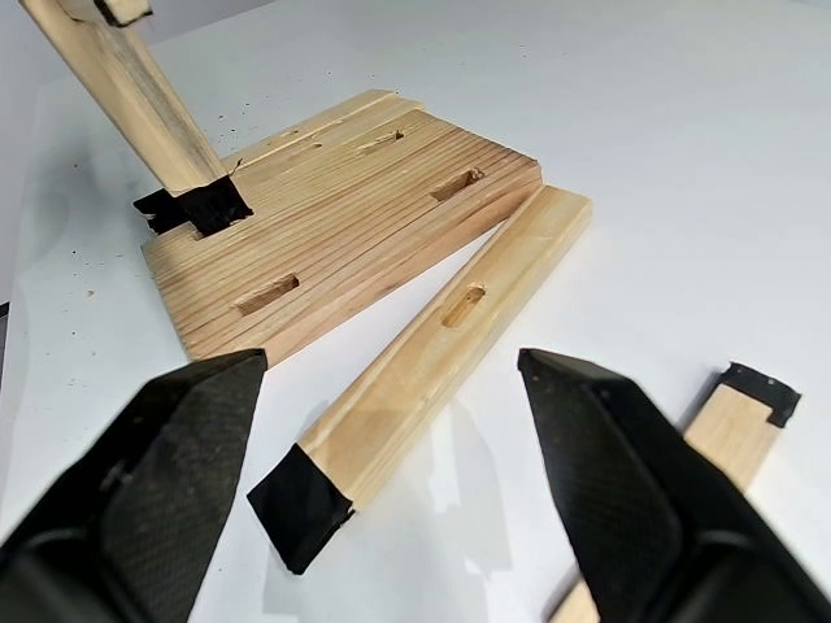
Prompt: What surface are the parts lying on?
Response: A smooth white tabletop.

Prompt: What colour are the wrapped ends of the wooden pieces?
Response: The wrapped ends are black.

Prompt: how wide the loose leg at (442,351) is? I need it in inches. Reply in plain English.
Response: My estimate is 1.4in.

Prompt: length the loose leg at (442,351) please
I need it in inches. Reply in plain English.
Response: Somewhere around 8.8in.

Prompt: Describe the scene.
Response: A wide wooden board with slots cut into it lies flat, with one wooden piece standing in a slot at the left. Other wooden pieces with dark wrapped ends lie nearby. Two dark gripper fingers reach in from the bottom of the view.

Prompt: Estimate the distance that separates the seat board at (349,221) and the loose leg at (442,351). I need it in inches. Reply in plain English.
Response: I get 4.2in.

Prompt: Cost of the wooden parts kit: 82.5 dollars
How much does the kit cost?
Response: 82.5 dollars

